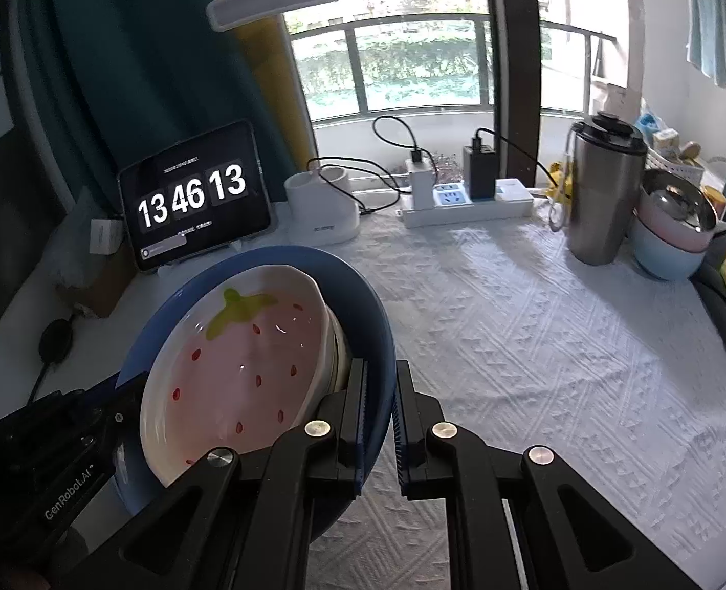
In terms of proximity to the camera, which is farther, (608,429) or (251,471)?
(608,429)

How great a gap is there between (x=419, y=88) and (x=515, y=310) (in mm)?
1829

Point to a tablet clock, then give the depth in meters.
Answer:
(196, 196), 0.408 meters

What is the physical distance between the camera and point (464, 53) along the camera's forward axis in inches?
54.31

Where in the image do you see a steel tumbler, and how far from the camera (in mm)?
[605, 191], 237 mm

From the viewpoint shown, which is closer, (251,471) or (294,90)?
(251,471)

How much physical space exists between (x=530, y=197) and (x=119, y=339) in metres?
0.61

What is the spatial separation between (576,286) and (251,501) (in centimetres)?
34.8

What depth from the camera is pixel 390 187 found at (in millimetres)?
444

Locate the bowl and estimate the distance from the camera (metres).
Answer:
(365, 304), 0.131 metres

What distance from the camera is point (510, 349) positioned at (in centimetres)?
25.7

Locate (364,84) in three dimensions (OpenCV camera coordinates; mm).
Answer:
(-2, -1258, 1589)

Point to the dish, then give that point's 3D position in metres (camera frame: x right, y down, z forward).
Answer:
(242,360), at (-0.071, 0.039, 0.173)

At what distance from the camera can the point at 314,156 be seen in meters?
0.45

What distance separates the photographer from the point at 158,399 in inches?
5.47

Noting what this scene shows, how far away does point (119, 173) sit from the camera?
1.219ft

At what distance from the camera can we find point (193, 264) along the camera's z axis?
429 mm

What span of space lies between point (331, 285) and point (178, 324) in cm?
9.7

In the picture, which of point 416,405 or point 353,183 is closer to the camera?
point 416,405

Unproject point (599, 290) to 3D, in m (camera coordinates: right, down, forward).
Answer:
(0.259, -0.002, 0.275)

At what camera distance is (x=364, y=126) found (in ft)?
5.57

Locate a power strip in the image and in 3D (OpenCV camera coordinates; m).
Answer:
[462,204], at (0.130, -0.118, 0.387)
